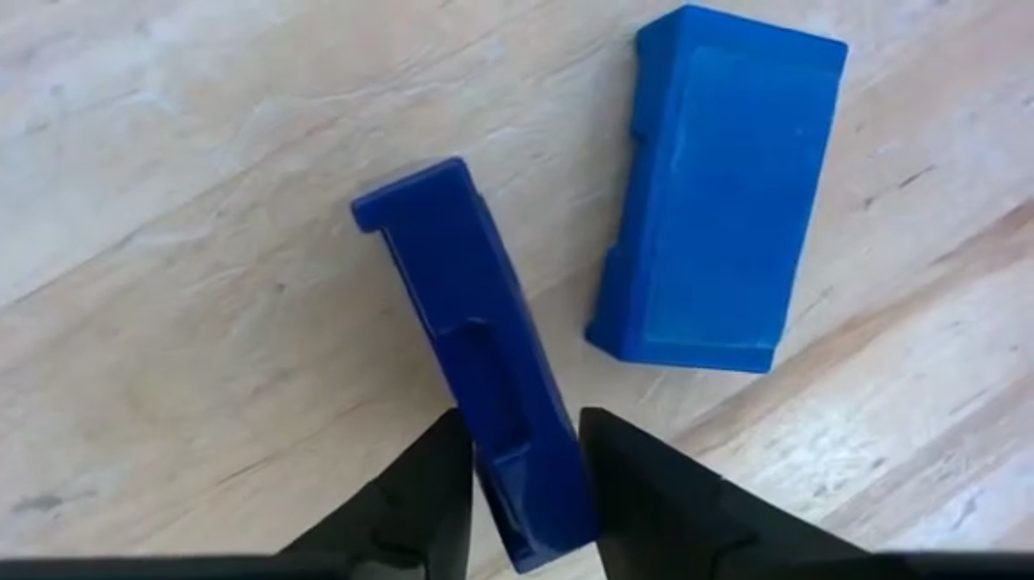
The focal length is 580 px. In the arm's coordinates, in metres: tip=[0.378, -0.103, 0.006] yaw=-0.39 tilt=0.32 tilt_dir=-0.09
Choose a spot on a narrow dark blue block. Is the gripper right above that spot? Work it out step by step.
Narrow dark blue block: pixel (476, 349)
Spot straight below the gripper: (522, 426)
Offset right in the picture ≈ -0.017 m
Offset up in the picture ≈ 0.023 m
Picture right, in the arm's axes = (cos(yaw), sin(yaw)) = (cos(-0.39), sin(-0.39)) = (0.925, -0.380)
Picture up, in the arm's axes = (-sin(yaw), cos(yaw)) = (0.380, 0.925)
Move = offset right × picture right + offset up × picture up = -0.017 × (0.925, -0.380) + 0.023 × (0.380, 0.925) = (-0.007, 0.028) m
Goal = tip + move = (0.378, -0.103) + (-0.007, 0.028) = (0.371, -0.075) m
Length of the move = √((-0.007)² + 0.028²) = 0.029 m
Lined up (within 0.02 m)? 0.029 ≥ 0.02, so no
